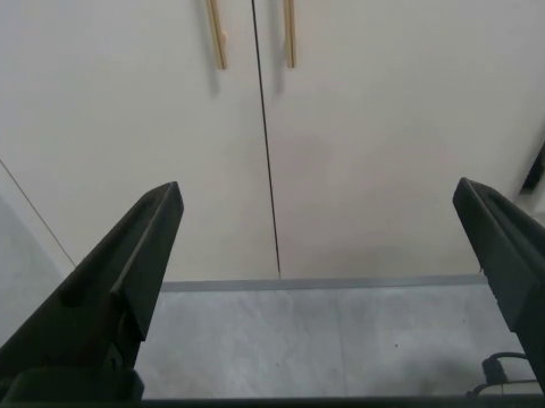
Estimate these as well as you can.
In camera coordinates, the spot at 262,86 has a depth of 45.4 centimetres.
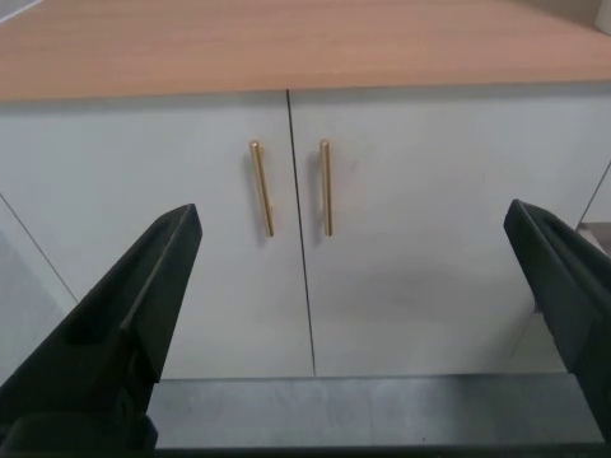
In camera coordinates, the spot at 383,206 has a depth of 54.2 centimetres.
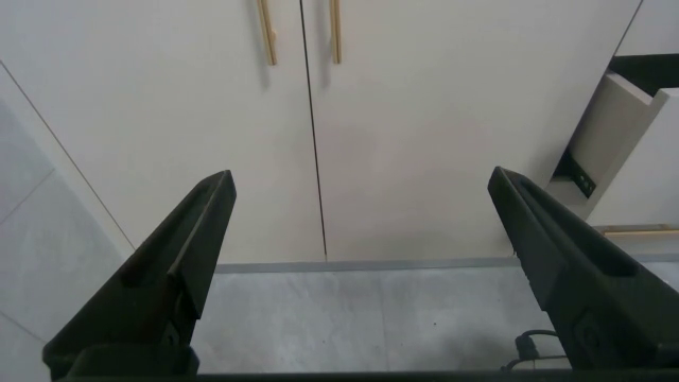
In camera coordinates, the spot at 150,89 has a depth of 45.6 centimetres.
